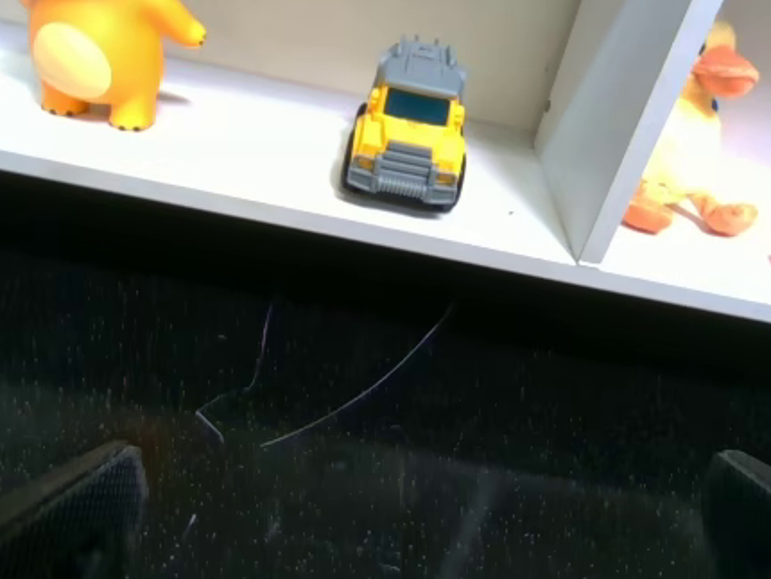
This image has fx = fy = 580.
The shelved yellow truck @ (407, 137) appears at a camera distance of 27.9 centimeters.
Lengthwise, the shelved yellow truck @ (407, 137) comes in at around 8.2 centimeters.
Side to side, the width of the shelved yellow truck @ (407, 137) is about 5.2 centimeters.
The black mat @ (364, 454) is at a depth of 29.8 centimeters.
